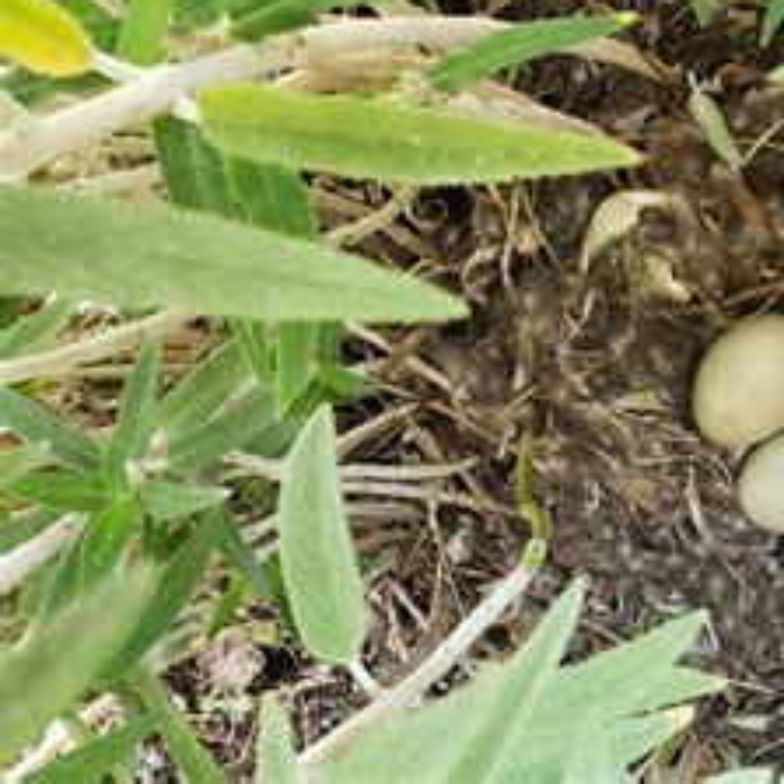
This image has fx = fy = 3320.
* **breadth of the plant stem at x=432, y=663:** 0.8 cm
* **camera-nearest of the plant stem at x=432, y=663 and the green leaf at x=393, y=138:** The green leaf
* **the green leaf at x=393, y=138 length:** 12.0 cm
